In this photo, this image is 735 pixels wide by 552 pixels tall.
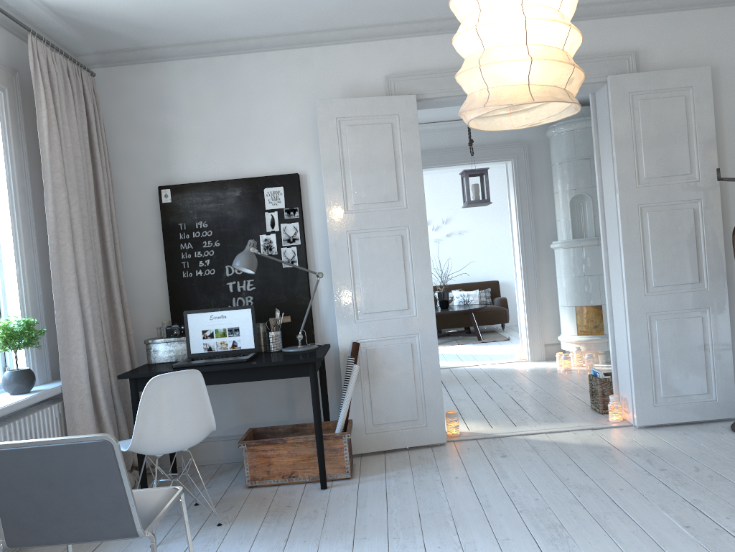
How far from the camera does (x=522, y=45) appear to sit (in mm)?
1577

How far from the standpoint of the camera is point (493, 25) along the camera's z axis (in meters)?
1.57

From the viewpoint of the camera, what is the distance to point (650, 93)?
13.7ft

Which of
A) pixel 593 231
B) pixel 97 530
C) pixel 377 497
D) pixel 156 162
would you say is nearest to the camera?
pixel 97 530

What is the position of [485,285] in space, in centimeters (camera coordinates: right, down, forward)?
(205, -3, 1106)

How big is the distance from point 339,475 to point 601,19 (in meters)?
3.41

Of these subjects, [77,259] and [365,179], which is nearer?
[77,259]

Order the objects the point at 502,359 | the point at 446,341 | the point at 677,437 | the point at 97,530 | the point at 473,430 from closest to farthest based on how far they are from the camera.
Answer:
the point at 97,530, the point at 677,437, the point at 473,430, the point at 502,359, the point at 446,341

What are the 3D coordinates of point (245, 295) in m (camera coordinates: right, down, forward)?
(-0.82, 0.05, 4.28)

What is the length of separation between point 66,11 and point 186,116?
957 millimetres

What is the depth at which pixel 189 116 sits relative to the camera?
14.1 feet

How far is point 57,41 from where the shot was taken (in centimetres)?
396

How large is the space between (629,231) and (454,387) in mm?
2596

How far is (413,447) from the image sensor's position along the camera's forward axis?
4305 mm

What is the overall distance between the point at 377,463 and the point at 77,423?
5.86ft

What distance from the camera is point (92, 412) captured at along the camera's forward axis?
3612mm

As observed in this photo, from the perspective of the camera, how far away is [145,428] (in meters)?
3.04

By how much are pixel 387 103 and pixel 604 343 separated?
3879 millimetres

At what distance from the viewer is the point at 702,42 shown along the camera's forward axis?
4248mm

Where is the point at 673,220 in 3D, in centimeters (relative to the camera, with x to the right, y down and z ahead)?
(202, -44, 420)

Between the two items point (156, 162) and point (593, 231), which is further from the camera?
point (593, 231)

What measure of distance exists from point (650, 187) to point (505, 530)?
2.53 m

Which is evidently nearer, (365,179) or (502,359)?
(365,179)
